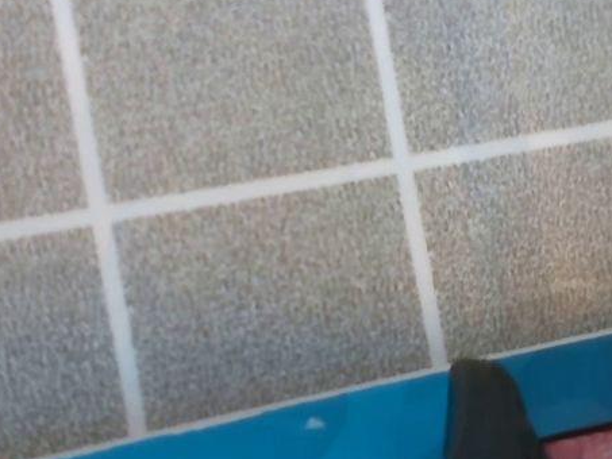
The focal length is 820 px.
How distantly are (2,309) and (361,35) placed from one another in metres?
0.068

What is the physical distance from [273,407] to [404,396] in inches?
0.79

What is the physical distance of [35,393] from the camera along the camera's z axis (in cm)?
12.2

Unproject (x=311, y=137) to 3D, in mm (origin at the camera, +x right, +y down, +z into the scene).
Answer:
(1, -14, 128)

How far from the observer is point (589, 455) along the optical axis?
112 millimetres

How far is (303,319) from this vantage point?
0.126 meters

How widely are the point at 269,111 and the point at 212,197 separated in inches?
0.63

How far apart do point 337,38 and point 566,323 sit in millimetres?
58

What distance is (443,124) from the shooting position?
0.130m

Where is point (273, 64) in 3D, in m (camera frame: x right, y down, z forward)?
(-0.005, -0.026, 0.128)

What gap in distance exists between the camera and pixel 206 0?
128 mm

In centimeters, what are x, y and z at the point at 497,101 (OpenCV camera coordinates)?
(3.1, -2.0, 13.1)

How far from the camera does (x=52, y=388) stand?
122 millimetres

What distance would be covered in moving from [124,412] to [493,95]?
7.5 cm

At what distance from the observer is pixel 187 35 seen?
12.7cm

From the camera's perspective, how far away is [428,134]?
130 mm

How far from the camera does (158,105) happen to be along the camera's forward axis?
0.126 meters
